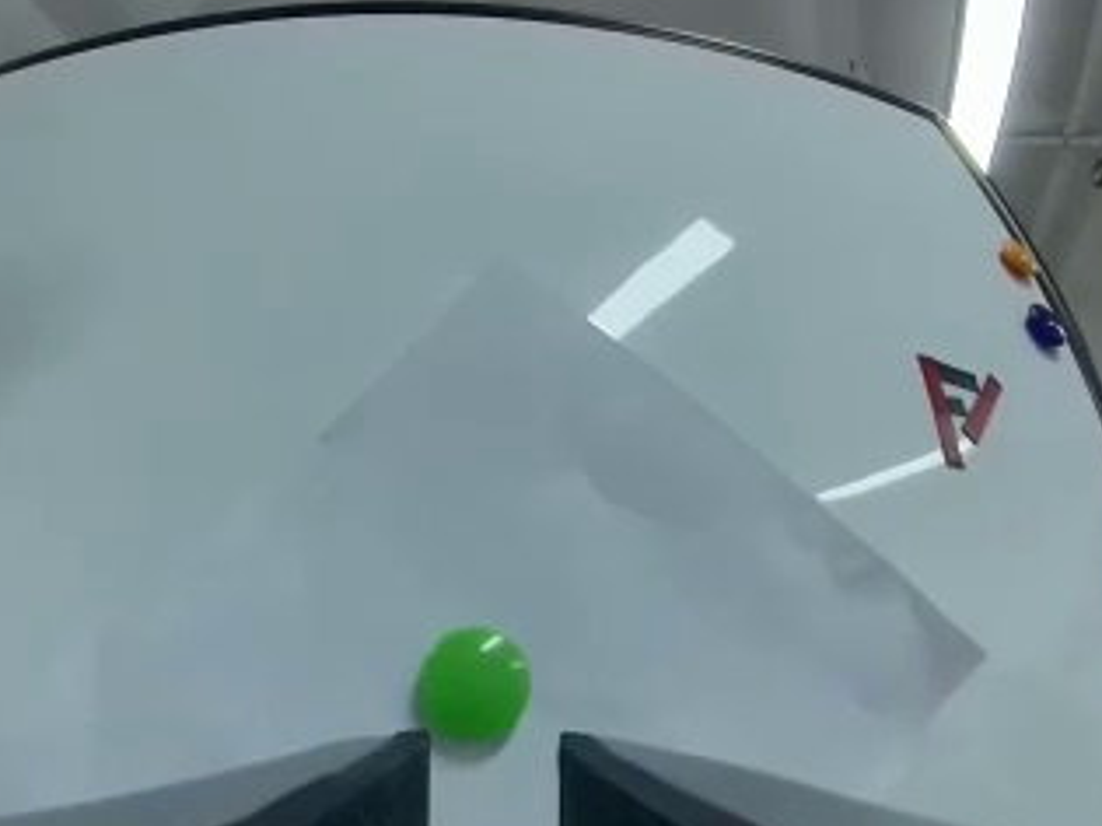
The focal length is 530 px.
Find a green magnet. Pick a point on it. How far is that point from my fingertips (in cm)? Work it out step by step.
Where the fingertips would meet: pixel (450, 722), depth: about 10.7 cm
Green magnet: pixel (477, 687), depth: about 13.7 cm
Ahead = object depth - fingertip depth = 13.7 - 10.7 = 3.0 cm
Right of the fingertips: about 0.5 cm
Down from the fingertips: about 0.5 cm
Straight-line distance = sqrt(ahead^2 + right^2 + down^2) = sqrt(3.0^2 + 0.5^2 + 0.5^2) = 3.1 cm
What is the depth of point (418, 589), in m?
0.152
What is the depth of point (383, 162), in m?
0.237
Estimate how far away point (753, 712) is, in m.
0.140
